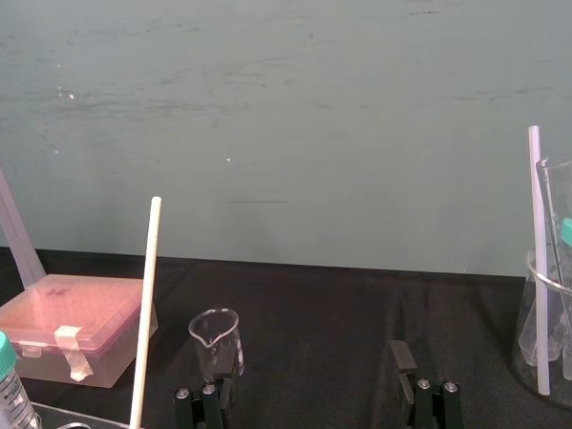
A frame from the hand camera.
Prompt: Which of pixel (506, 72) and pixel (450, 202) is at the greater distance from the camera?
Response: pixel (450, 202)

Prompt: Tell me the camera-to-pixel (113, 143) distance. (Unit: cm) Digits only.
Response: 78.6

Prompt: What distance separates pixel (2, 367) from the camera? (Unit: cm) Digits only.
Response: 17.5

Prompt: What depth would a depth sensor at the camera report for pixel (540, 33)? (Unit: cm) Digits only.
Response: 54.0

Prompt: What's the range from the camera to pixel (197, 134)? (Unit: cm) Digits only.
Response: 73.3

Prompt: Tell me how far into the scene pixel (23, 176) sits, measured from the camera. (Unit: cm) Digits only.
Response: 87.9

